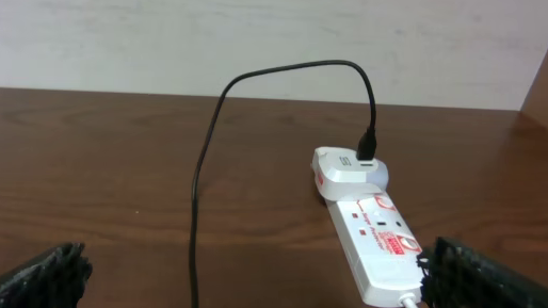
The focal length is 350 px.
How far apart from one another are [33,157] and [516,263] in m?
0.54

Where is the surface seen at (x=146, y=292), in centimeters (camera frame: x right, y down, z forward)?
(-10.1, 11.0, 26.9)

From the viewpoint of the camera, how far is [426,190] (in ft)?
1.39

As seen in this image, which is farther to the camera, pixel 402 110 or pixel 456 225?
pixel 402 110

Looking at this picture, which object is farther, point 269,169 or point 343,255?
point 269,169

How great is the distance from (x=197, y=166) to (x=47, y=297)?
0.34 m

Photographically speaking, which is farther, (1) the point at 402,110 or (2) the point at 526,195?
(1) the point at 402,110

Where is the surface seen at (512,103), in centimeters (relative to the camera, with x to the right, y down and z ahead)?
(44.9, -9.5, 68.4)

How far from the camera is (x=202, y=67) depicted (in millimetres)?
582

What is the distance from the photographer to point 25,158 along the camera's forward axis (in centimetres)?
40.4

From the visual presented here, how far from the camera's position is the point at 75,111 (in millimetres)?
519

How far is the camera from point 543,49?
24.89 inches

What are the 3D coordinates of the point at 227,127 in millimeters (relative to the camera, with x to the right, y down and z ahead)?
(-70, -40, 516)

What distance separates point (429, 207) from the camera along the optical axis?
0.40 metres

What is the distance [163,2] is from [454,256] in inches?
21.78

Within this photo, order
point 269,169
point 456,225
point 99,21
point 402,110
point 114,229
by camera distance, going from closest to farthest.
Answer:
point 114,229 < point 456,225 < point 269,169 < point 99,21 < point 402,110

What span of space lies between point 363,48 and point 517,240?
1.202ft

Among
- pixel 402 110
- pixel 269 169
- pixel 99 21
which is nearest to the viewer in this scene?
pixel 269 169

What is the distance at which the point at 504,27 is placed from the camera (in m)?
0.60

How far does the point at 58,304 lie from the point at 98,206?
29.4 cm

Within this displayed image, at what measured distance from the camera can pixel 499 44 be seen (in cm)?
61.9

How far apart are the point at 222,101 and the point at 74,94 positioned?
26.3 cm

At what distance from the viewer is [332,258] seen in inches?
12.57
